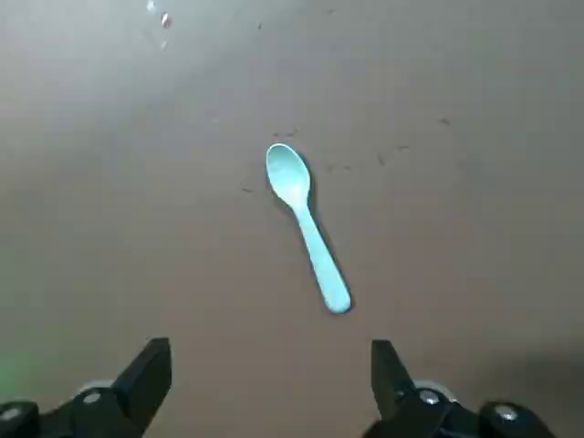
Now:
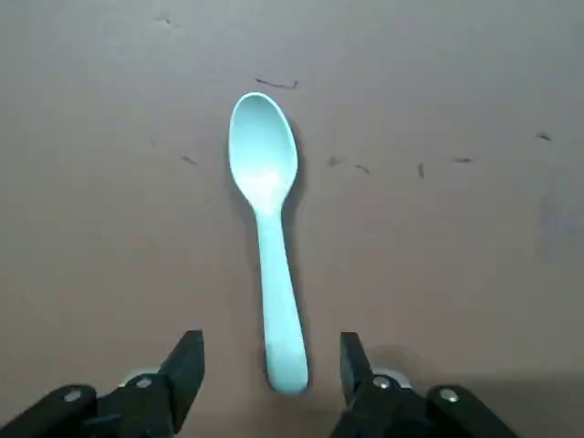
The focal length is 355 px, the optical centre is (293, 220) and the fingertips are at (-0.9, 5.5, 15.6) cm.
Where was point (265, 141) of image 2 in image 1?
[289, 169]
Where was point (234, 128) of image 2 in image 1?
[269, 165]
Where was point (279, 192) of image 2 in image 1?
[304, 195]
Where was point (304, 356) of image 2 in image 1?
[344, 285]
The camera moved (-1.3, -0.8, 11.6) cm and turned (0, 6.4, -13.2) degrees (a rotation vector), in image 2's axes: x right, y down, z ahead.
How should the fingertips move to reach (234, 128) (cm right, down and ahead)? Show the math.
Same point in image 1: (269, 165)
Lens distortion: small
Corrected for the turn = (269, 165) rotated by (0, -6.4, 13.2) degrees = (243, 156)
Disparity in y = 156 − 128 = 28 px
Pixels from centre = 156 − 220 = -64 px
Depth = (focal length × move down − pixels from centre × move ahead) ÷ disparity = (355 × (-0.8) − (-64) × 11.6) ÷ 28 = (-284 − (-742.4)) ÷ 28 = 458.4 ÷ 28 = 16.4 cm
Right of the camera = (x − centre x) × depth ÷ focal length = (234 − 293) × 16.4 ÷ 355 = -2.7 cm
Down from the camera = (y − centre y) × depth ÷ focal length = (128 − 220) × 16.4 ÷ 355 = -4.3 cm
Offset = (right, down, depth) − fingertips = (-2.7, -4.3, 16.4) − (-0.9, 5.5, 15.6) = (-1.8, -9.8, 0.8) cm
Between the fingers? no
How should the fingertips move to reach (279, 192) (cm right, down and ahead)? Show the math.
Same point in image 1: (304, 195)
Lens distortion: small
Corrected for the turn = (304, 195) rotated by (0, -6.4, 13.2) degrees = (270, 194)
Disparity in x = 270 − 279 = -9 px, too small to triangulate
Depth ≈ 16.7 cm
Right of the camera = (x − centre x) × depth ÷ focal length = (279 − 293) × 16.7 ÷ 355 = -0.7 cm
Down from the camera = (y − centre y) × depth ÷ focal length = (192 − 220) × 16.7 ÷ 355 = -1.3 cm
Offset = (right, down, depth) − fingertips = (-0.7, -1.3, 16.7) − (-0.9, 5.5, 15.6) = (0.2, -6.8, 1.1) cm
Between the fingers? no
